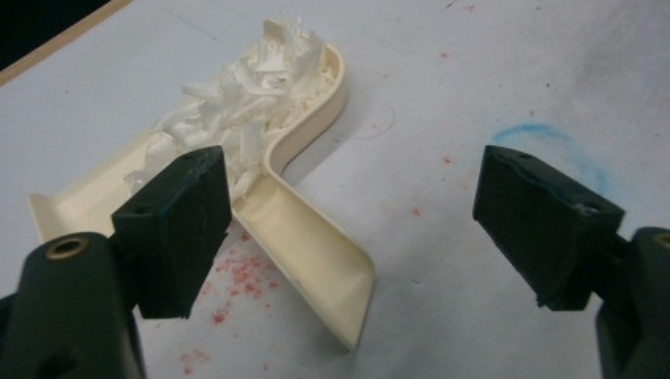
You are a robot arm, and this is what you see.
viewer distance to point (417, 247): 0.138 m
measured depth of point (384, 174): 0.159 m
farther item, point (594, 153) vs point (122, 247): Point (594, 153)
